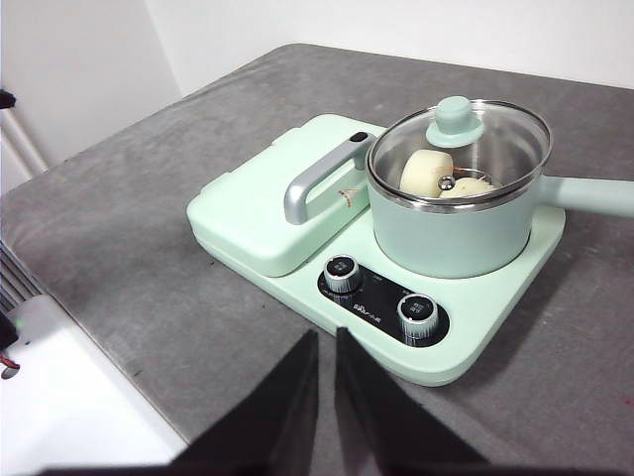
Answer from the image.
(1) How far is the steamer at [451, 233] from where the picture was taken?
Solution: 0.372 m
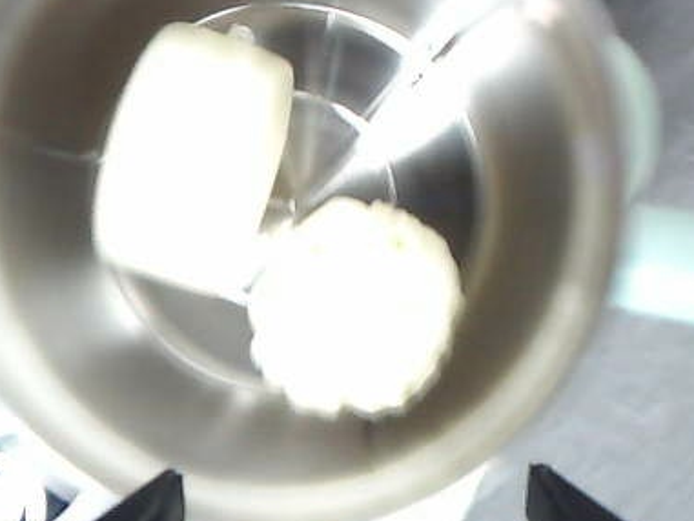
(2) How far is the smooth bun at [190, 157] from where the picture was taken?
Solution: 0.188 m
